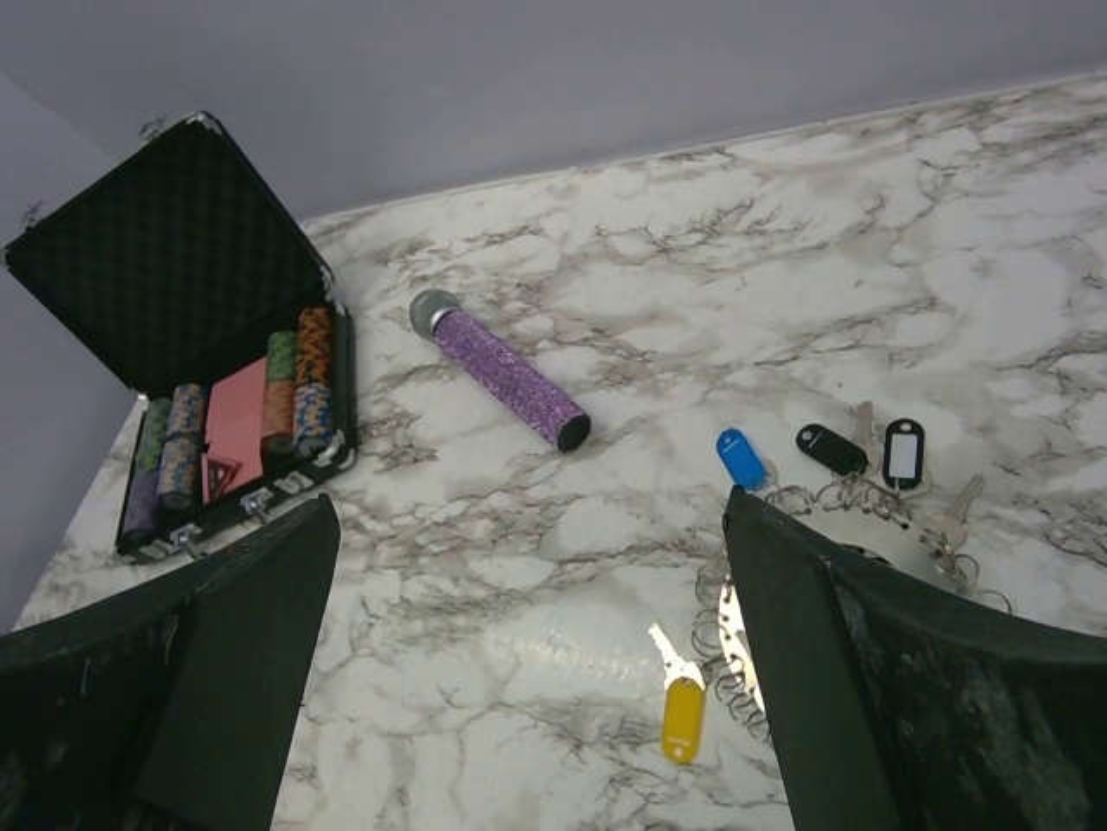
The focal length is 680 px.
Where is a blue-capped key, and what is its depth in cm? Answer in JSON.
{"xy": [744, 466], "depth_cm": 46.1}
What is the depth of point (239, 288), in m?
0.745
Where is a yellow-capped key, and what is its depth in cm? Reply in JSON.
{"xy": [685, 691], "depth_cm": 41.3}
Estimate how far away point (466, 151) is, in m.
0.732
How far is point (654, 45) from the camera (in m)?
0.565
